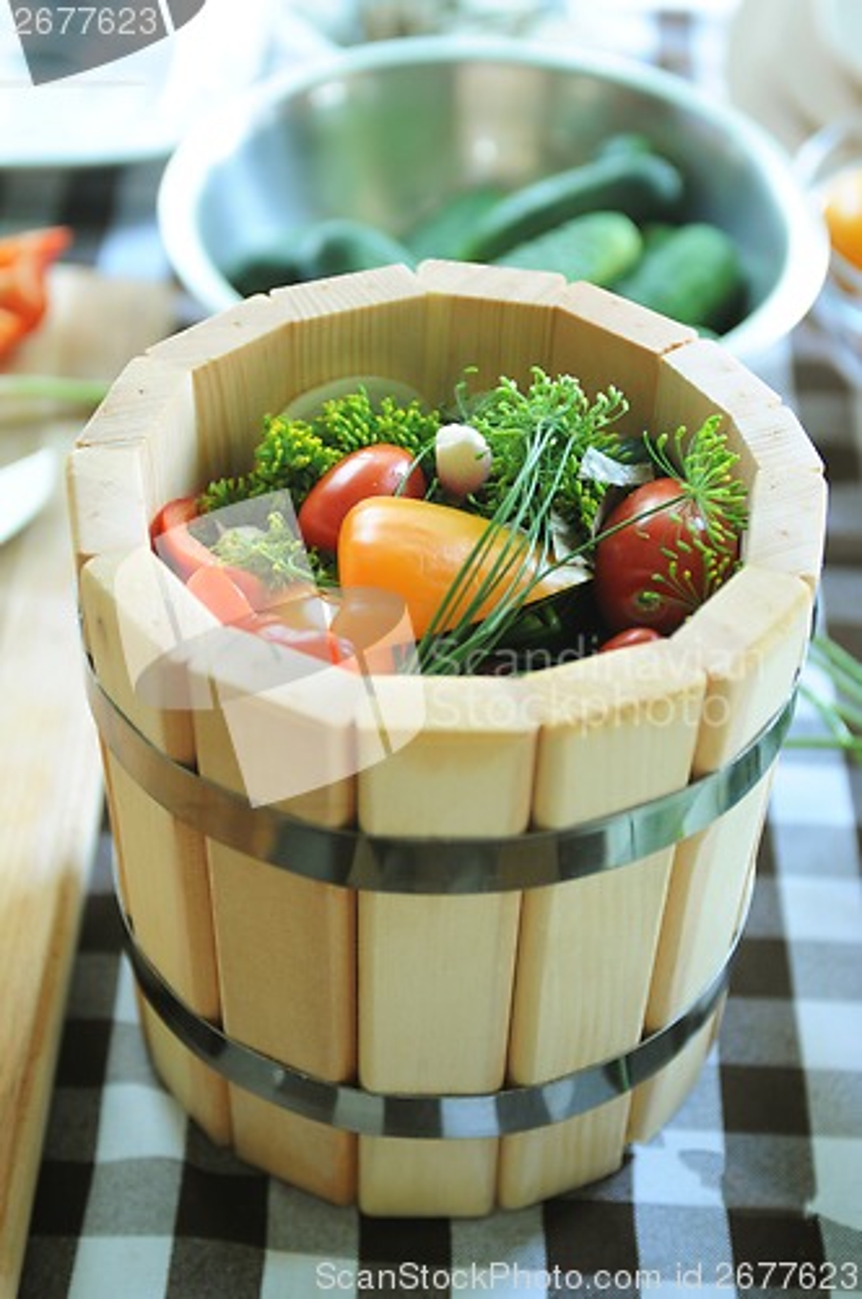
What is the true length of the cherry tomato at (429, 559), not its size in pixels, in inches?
Best guess, 2.7 in.

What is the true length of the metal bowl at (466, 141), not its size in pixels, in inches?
Best guess, 11.1 in.

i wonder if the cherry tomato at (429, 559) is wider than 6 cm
no

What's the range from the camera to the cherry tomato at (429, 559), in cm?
Close to 76.9 cm.

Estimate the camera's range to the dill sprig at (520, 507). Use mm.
Its depth is about 786 mm.

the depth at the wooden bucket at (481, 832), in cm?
Roughly 73.0 cm from the viewpoint.

